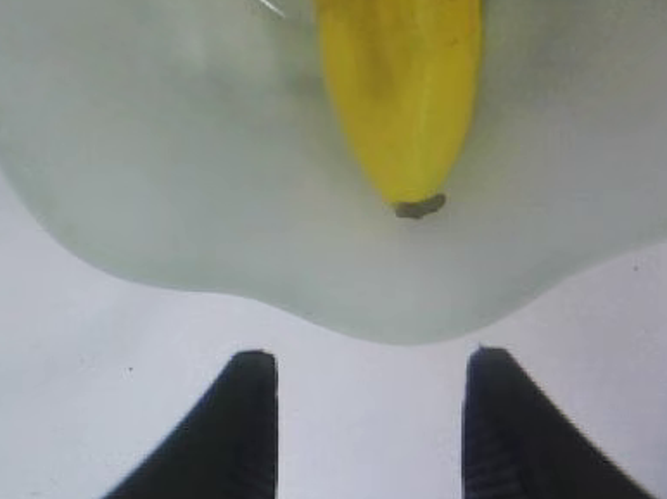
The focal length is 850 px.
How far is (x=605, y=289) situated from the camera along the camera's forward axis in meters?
0.233

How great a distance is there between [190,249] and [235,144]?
0.032 m

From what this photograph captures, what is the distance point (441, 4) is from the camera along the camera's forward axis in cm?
18.0

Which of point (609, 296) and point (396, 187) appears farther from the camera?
point (609, 296)

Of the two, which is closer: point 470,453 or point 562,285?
point 470,453

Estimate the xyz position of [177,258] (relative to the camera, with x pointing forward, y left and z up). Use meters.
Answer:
(0.236, 0.043, -0.002)

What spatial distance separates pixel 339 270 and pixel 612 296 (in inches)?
2.95

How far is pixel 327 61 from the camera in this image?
0.642 ft

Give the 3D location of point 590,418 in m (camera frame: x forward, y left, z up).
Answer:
(0.241, -0.072, -0.047)

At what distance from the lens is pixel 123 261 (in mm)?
237

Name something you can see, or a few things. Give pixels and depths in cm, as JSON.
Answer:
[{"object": "plate", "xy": [7, 149], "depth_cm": 23.2}]

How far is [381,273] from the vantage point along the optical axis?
23.5cm

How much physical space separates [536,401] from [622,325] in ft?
0.471

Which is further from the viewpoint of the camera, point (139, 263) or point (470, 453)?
point (139, 263)

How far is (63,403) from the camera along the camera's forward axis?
0.810 feet

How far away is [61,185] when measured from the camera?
0.766 feet

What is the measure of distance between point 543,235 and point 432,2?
0.080m

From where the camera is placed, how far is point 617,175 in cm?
22.6
